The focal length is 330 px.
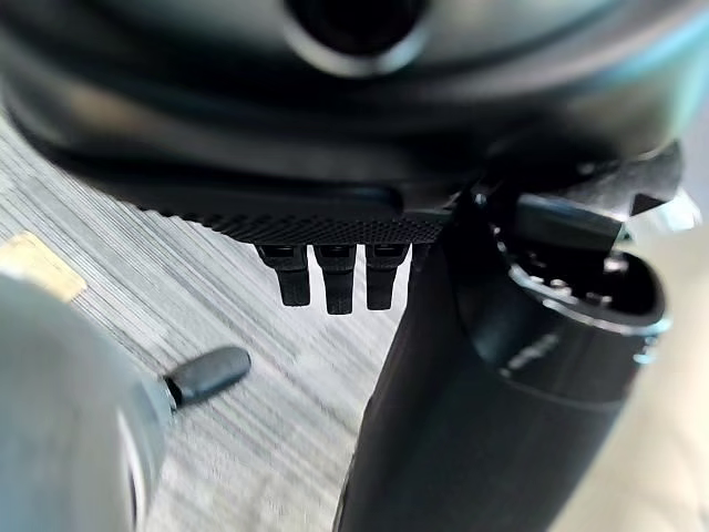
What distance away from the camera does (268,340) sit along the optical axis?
633 mm

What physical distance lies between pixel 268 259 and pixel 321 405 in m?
0.582

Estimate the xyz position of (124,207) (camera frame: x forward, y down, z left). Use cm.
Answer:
(59.7, -12.6, 43.7)

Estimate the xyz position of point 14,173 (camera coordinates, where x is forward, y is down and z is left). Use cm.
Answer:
(54.7, -17.5, 59.0)

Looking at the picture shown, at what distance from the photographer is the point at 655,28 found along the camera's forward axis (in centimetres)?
4.0

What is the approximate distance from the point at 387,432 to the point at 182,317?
2.033ft

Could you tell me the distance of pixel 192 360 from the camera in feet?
1.877

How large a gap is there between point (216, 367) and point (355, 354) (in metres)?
0.261

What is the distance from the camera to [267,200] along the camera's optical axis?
65 millimetres

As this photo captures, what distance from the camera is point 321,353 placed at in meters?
0.667

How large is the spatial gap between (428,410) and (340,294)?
0.101 m

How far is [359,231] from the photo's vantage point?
0.270 ft

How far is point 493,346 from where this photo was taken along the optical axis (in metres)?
0.053

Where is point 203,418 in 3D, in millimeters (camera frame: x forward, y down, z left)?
(569, 236, 283)

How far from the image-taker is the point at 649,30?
0.133 ft

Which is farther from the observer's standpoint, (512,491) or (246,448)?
(246,448)

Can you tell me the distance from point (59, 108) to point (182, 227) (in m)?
0.648

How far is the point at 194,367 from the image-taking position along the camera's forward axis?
556 millimetres

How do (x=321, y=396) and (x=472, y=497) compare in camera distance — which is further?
(x=321, y=396)

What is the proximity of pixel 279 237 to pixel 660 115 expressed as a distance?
78 millimetres

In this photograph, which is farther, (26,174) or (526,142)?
(26,174)
